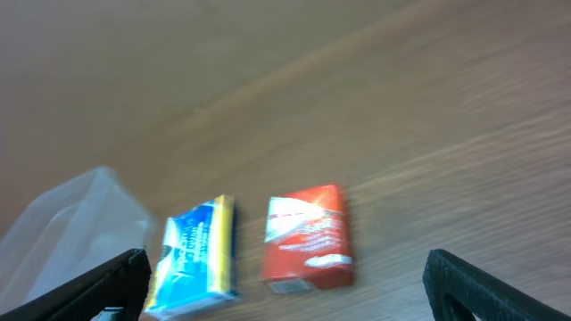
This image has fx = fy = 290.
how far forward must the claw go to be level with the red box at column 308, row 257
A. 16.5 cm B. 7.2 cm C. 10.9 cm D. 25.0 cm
C. 10.9 cm
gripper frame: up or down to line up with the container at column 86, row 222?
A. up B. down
B. down
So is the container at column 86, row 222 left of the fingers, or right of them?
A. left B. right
A. left
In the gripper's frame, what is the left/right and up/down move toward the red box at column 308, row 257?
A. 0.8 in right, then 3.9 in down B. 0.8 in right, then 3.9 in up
A. 0.8 in right, then 3.9 in down
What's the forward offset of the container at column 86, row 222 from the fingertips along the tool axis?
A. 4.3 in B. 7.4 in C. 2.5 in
B. 7.4 in
